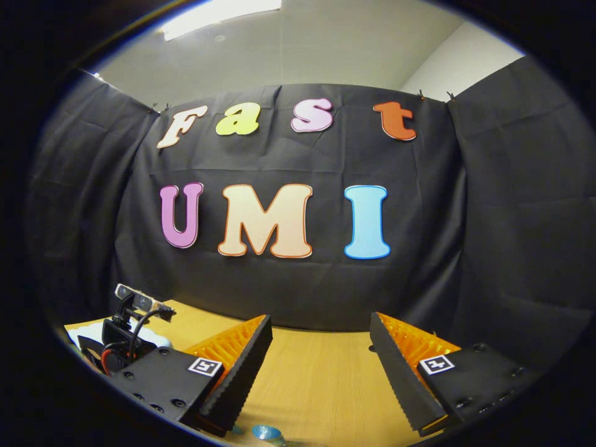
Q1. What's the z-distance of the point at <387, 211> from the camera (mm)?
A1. 703

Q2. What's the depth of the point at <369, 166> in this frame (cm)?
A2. 74.4

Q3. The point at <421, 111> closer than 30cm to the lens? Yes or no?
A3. no

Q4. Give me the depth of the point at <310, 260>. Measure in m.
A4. 0.716

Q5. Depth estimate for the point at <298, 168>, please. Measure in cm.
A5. 78.6

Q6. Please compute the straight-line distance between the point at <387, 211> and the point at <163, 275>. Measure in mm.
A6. 1073

